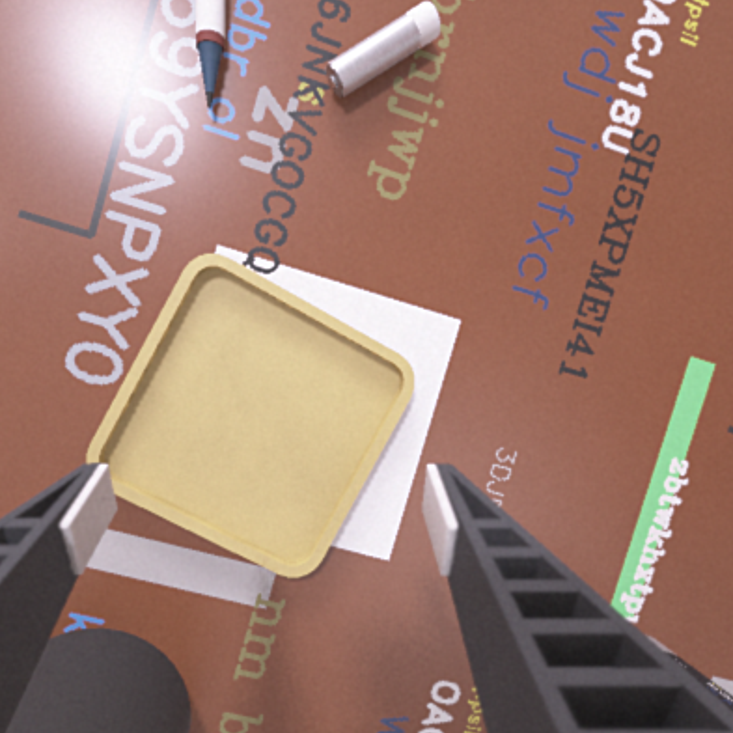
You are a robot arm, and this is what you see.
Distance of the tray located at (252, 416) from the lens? 22.4 cm
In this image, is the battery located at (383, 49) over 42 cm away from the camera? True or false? false
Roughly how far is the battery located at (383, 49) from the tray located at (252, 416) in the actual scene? 16.5 cm
